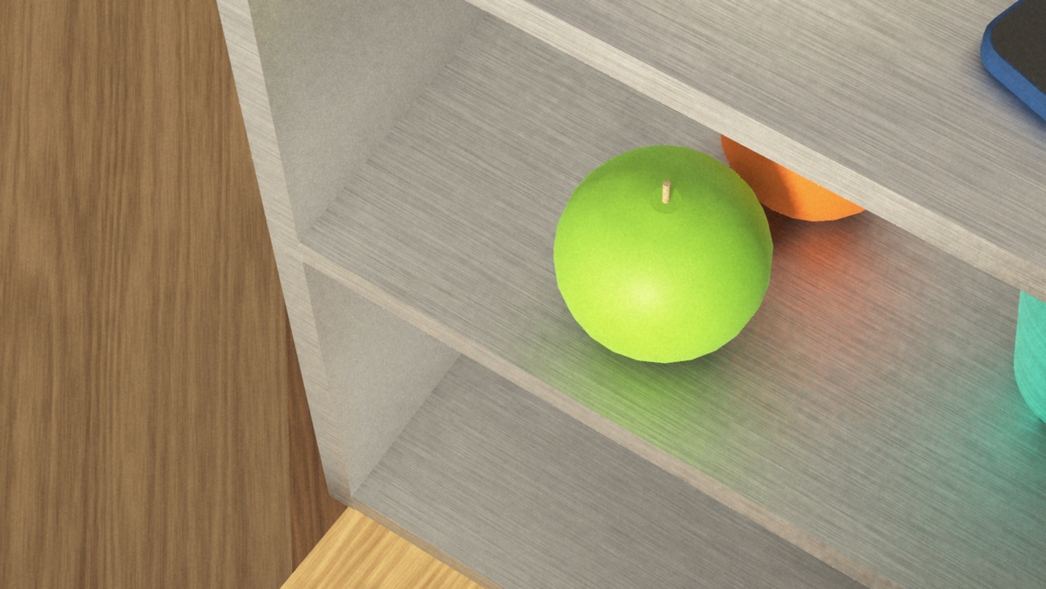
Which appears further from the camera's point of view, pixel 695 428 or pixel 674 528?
pixel 674 528

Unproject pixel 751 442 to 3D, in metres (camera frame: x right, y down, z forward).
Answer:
(0.078, 0.051, 0.792)

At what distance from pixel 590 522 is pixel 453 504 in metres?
0.061

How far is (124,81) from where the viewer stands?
224.5cm

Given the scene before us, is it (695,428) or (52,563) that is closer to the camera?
(695,428)

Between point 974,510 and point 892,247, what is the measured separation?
0.105 meters

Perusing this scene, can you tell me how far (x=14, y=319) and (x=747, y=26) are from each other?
1.592 meters

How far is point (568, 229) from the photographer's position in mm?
775

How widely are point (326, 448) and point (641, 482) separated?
141 mm

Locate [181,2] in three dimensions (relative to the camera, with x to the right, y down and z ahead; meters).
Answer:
(-0.338, -0.289, 2.291)

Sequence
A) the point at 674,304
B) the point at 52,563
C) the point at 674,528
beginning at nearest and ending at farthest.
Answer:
the point at 674,304, the point at 674,528, the point at 52,563

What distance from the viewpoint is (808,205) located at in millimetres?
802

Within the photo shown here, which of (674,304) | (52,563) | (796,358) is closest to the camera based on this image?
(674,304)

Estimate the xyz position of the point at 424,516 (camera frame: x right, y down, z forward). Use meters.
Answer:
(-0.044, 0.098, 1.019)

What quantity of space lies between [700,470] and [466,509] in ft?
0.820

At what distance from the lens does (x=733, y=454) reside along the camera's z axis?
0.790m

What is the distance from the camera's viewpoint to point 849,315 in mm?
816

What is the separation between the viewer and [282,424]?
2.053 m

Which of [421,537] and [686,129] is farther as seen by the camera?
[421,537]

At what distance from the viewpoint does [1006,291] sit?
82.0 centimetres

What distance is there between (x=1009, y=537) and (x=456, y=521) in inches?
12.25

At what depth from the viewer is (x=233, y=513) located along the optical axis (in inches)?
79.18

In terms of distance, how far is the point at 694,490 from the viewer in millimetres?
1022
